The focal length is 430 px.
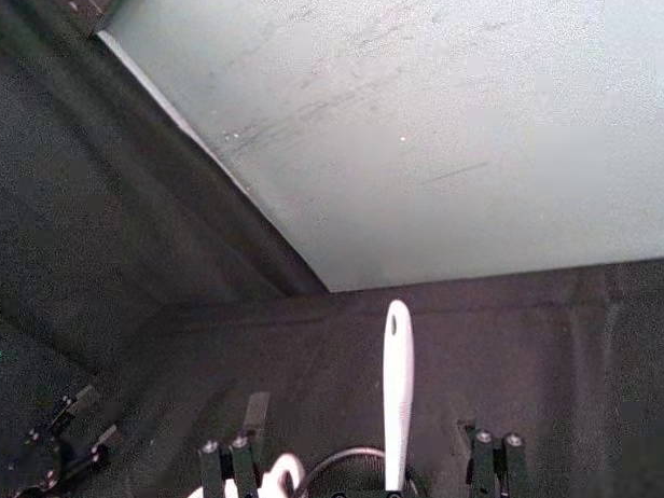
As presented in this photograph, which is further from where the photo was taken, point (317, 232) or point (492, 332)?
point (317, 232)

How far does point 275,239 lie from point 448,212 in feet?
1.371

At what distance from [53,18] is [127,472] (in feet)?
2.566

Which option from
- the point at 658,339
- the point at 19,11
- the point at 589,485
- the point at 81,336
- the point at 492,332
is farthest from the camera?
the point at 81,336

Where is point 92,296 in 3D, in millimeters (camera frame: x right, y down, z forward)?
(-501, 100, 876)

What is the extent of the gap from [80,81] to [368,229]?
63.4 centimetres

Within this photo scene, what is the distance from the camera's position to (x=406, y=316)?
6.98 inches

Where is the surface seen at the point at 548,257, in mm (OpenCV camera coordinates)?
(389, 15, 765)

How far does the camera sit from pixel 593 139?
588 mm

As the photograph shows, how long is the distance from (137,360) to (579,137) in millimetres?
831

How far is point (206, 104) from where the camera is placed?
33.08 inches

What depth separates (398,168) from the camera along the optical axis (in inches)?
29.84

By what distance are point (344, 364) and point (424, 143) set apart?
415mm

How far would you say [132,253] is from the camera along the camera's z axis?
90.8 centimetres

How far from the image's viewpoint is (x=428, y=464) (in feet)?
1.059

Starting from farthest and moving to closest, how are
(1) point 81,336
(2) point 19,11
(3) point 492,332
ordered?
(1) point 81,336, (2) point 19,11, (3) point 492,332

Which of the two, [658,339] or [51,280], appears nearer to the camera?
[658,339]

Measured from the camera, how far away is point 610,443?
0.259 m

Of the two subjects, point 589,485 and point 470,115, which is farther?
point 470,115

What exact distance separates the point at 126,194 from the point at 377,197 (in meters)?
0.523

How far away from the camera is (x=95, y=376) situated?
34.45 inches

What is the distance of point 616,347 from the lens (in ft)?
0.959

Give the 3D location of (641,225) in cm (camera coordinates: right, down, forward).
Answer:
(47.7, -3.6, 65.2)
